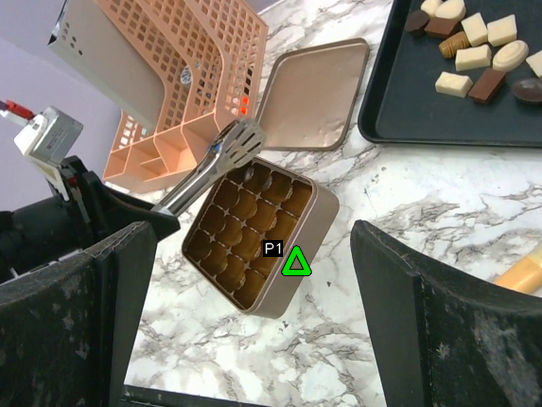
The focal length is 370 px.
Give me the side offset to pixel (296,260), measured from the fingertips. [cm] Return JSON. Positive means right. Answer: {"right_cm": 4.4}
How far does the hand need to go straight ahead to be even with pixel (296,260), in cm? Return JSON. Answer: {"result_cm": 14.1}
